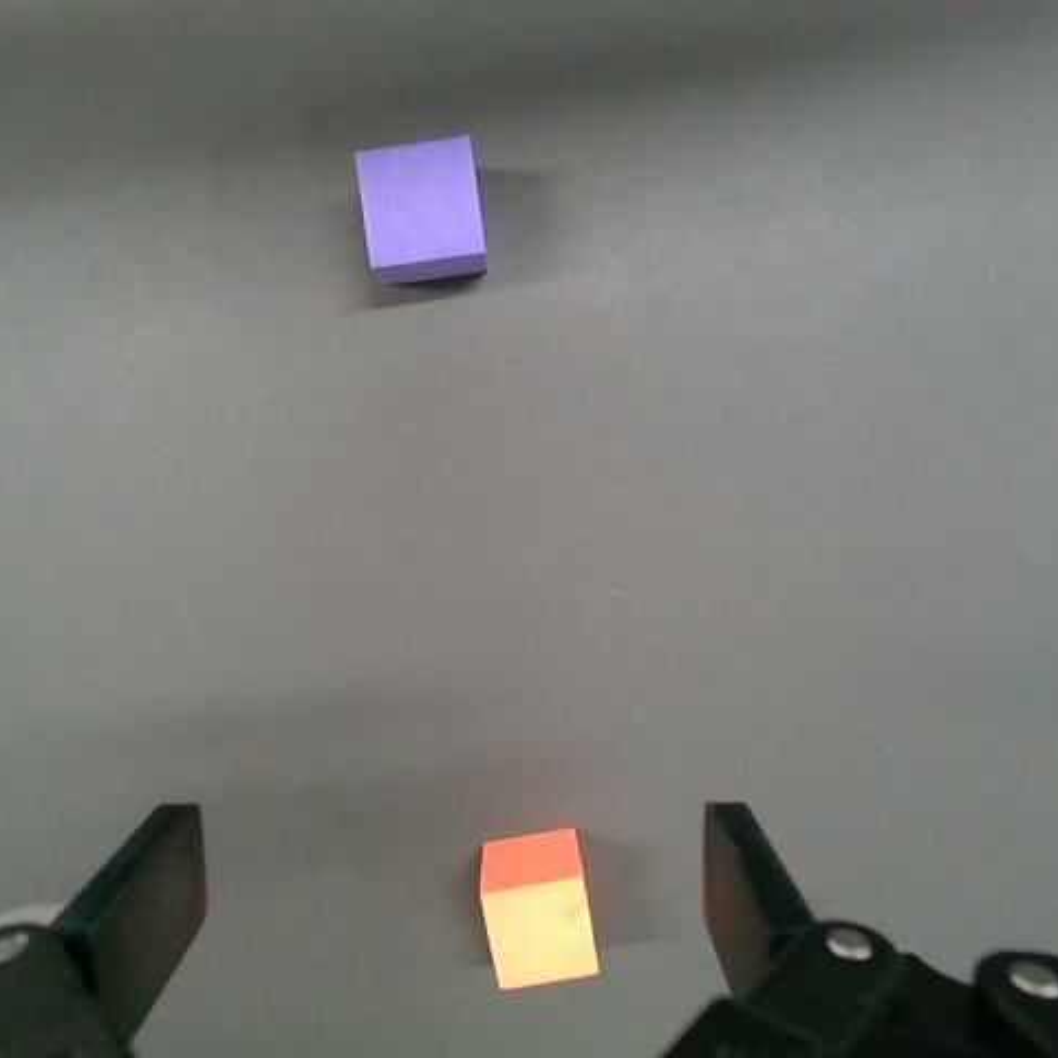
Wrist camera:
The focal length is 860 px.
<question>Is the orange block at pixel (534, 876) too wide for fingers limited to a 5 inches opening? Reply YES or NO.</question>
<answer>NO.</answer>
<question>To reach the purple block at pixel (422, 208), which vertical direction in the picture must the orange block at pixel (534, 876) travel?</question>
<answer>up</answer>
